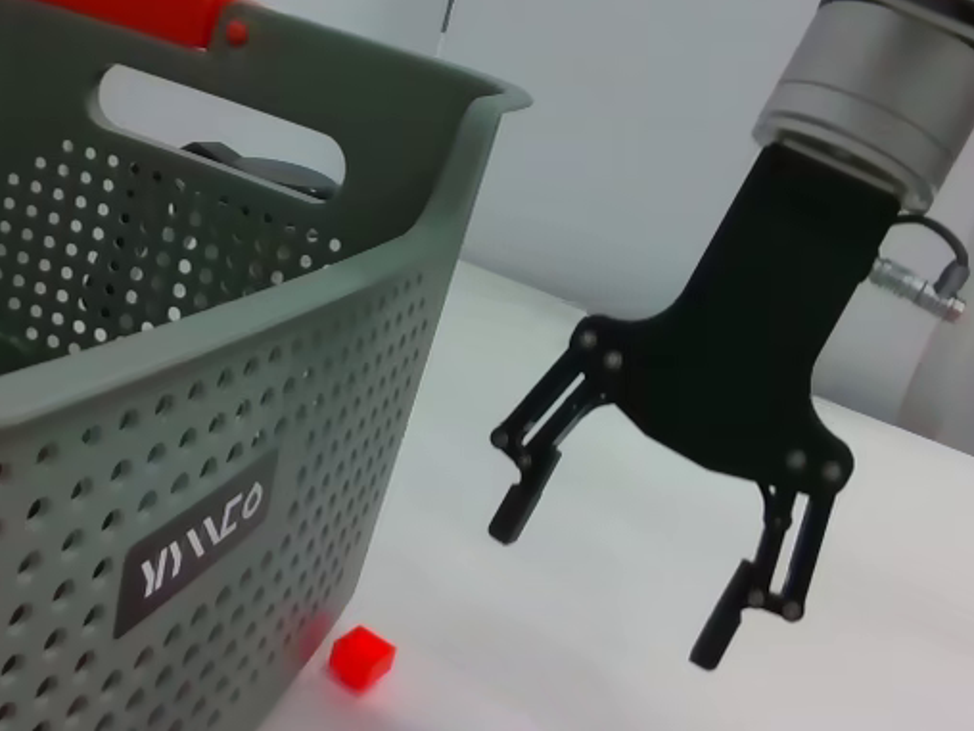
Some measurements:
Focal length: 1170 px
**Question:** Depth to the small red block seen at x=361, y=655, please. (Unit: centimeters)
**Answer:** Close to 38.0 cm.

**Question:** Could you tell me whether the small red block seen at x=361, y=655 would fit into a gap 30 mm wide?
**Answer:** yes

